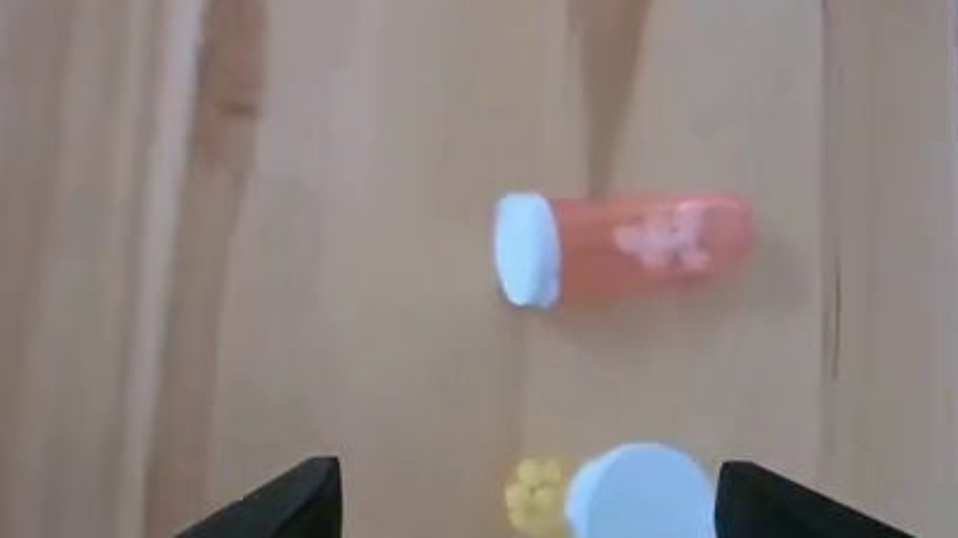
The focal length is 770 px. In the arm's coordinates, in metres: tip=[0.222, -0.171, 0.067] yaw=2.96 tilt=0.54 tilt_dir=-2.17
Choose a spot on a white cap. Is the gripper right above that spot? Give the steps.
White cap: at (640, 508)
Where the gripper would land: (434, 488)
Error right in the image ≈ 0.021 m
Error up in the image ≈ -0.002 m
Image right, in the arm's axes = (cos(yaw), sin(yaw)) = (cos(2.96), sin(2.96)) = (-0.984, 0.181)
Image up, in the arm's axes = (-sin(yaw), cos(yaw)) = (-0.181, -0.984)
Move = error right · image right + error up · image up = 0.021 · (-0.984, 0.181) + (-0.002) · (-0.181, -0.984) = (-0.020, 0.006) m
Goal = tip + move = (0.222, -0.171) + (-0.020, 0.006) = (0.202, -0.165) m
Distance to move = √((-0.020)² + 0.006²) = 0.021 m
Lined up (within 0.02 m)? 0.021 ≥ 0.02, so no
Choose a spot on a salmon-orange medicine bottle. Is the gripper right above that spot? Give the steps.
Salmon-orange medicine bottle: at (607, 248)
Where the gripper would land: (434, 488)
Error right in the image ≈ 0.045 m
Error up in the image ≈ 0.063 m
Image right, in the arm's axes = (cos(yaw), sin(yaw)) = (cos(2.96), sin(2.96)) = (-0.984, 0.181)
Image up, in the arm's axes = (-sin(yaw), cos(yaw)) = (-0.181, -0.984)
Move = error right · image right + error up · image up = 0.045 · (-0.984, 0.181) + 0.063 · (-0.181, -0.984) = (-0.056, -0.054) m
Goal = tip + move = (0.222, -0.171) + (-0.056, -0.054) = (0.166, -0.225) m
Distance to move = √((-0.056)² + (-0.054)²) = 0.078 m
Lined up (within 0.02 m)? 0.078 ≥ 0.02, so no
